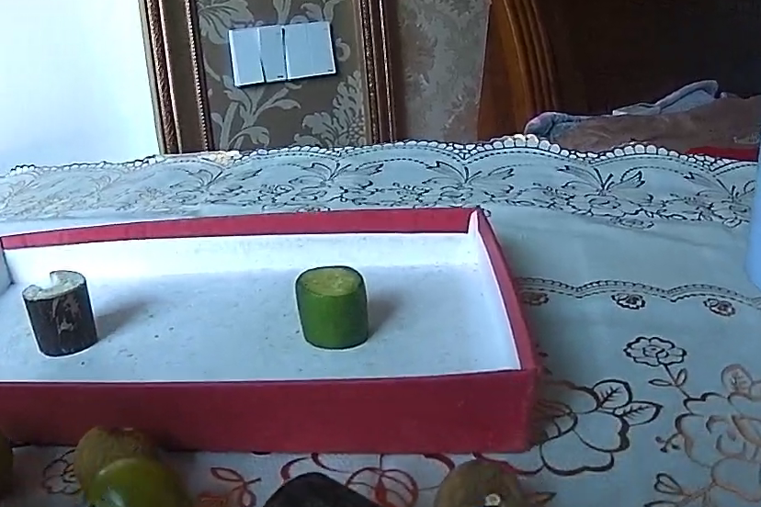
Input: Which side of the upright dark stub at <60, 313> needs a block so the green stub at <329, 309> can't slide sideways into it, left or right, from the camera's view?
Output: right
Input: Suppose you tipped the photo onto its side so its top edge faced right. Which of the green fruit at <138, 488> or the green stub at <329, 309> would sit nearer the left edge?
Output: the green fruit
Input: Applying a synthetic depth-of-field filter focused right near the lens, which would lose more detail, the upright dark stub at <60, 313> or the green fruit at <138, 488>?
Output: the upright dark stub
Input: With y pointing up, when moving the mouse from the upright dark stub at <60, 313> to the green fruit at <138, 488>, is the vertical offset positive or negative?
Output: negative
